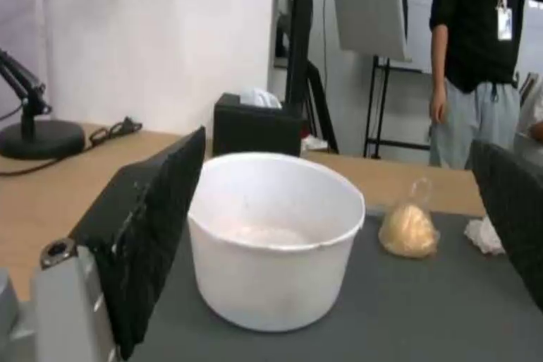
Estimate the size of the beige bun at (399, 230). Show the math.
Actual size ≈ 8.8 cm
Edge pixels: (379, 230), (436, 230)
Size in the image = 436 - 379 = 57 px
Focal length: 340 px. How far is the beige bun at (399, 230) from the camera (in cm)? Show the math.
Distance = focal length · actual size / size in the image = 340 · 8.8 / 57 = 52.5 cm
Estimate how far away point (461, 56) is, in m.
1.861
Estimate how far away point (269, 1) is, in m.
0.832
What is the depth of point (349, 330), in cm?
39.2
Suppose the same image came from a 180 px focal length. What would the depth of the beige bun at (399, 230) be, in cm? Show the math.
Distance = focal length · actual size / size in the image = 180 · 8.8 / 57 = 27.8 cm
